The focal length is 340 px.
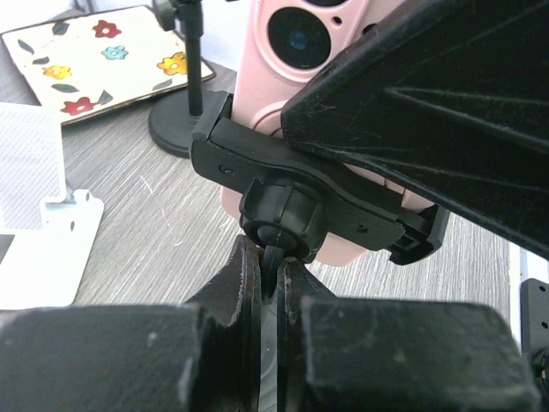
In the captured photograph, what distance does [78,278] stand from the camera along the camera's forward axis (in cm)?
28.0

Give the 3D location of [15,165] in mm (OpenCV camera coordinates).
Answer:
(-185, -30, 237)

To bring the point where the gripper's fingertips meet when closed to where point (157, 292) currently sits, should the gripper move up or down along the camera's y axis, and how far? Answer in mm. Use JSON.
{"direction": "down", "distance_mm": 54}

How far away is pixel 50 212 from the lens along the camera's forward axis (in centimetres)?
25.2

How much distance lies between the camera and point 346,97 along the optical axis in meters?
0.076

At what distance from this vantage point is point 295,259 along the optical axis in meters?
0.116

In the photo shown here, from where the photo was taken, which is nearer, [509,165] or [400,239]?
[509,165]

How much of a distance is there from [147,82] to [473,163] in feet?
1.438

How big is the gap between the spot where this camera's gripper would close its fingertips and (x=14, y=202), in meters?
0.213

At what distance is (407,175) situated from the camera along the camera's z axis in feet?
0.273

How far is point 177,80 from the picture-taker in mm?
435

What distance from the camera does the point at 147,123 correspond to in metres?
0.404

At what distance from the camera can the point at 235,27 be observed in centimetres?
49.2

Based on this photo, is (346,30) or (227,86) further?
(227,86)

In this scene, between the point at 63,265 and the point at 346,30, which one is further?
the point at 63,265

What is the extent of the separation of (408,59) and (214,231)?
11.27 inches

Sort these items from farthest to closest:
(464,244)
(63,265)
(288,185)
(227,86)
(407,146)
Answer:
(227,86) > (464,244) > (63,265) > (288,185) > (407,146)

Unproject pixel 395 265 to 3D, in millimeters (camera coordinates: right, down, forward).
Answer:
(120, 58, 337)

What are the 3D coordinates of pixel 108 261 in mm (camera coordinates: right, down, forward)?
(-149, 48, 298)

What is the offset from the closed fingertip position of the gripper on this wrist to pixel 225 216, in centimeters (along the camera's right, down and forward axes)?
(-4.8, -0.9, 19.4)

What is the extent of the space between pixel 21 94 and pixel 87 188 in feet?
0.581

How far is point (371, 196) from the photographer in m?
0.105

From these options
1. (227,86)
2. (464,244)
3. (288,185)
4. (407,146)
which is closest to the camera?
(407,146)

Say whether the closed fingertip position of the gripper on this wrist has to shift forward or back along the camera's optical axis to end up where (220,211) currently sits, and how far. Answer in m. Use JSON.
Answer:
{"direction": "forward", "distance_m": 0.196}

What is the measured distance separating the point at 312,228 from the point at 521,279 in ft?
1.164
